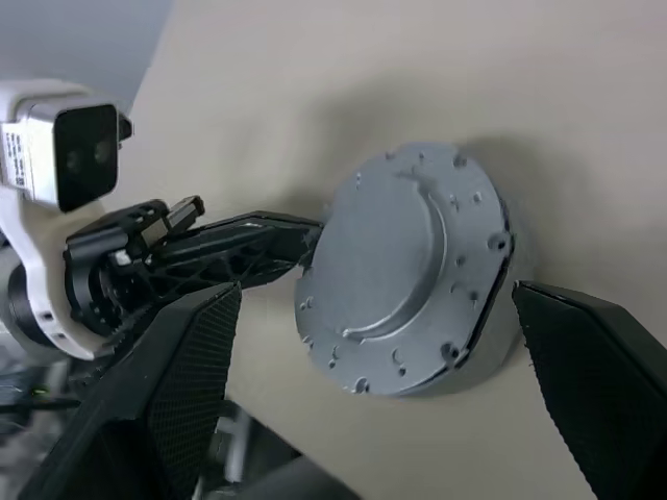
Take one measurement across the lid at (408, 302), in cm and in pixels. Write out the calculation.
Real span ≈ 8.2 cm
Opposite edges: (370, 393), (471, 158)
Apparent span = sqrt((471 - 370)^2 + (393 - 158)^2) = 256 px
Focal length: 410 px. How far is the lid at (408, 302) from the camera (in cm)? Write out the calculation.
Depth = focal length * real span / apparent span = 410 * 8.2 / 256 = 13.1 cm
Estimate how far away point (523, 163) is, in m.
0.154
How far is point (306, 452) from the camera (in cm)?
19.4
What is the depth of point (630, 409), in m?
0.062
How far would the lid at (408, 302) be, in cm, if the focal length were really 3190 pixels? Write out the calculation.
Depth = focal length * real span / apparent span = 3190 * 8.2 / 256 = 102.2 cm
